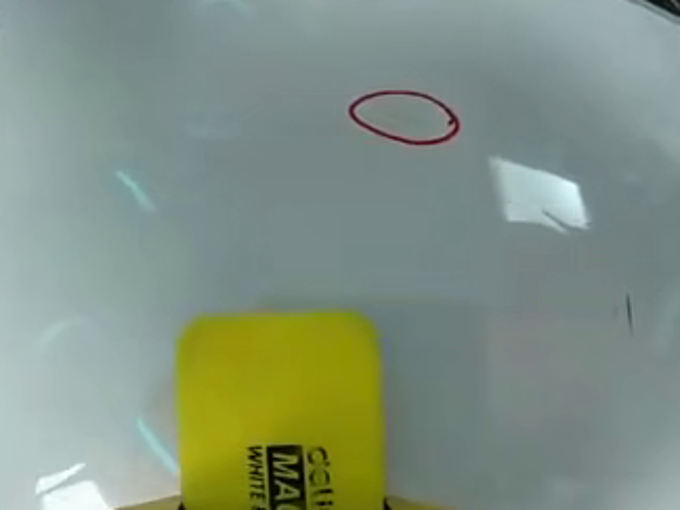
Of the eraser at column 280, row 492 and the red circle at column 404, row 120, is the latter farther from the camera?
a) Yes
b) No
a
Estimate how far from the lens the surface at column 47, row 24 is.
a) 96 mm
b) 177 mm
b
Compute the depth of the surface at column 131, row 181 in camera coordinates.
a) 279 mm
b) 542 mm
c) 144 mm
c
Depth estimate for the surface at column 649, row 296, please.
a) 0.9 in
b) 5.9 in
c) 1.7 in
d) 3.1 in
b
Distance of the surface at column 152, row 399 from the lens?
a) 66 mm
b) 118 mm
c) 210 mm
b
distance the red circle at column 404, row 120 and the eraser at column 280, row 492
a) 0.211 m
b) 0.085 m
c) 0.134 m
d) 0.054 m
c
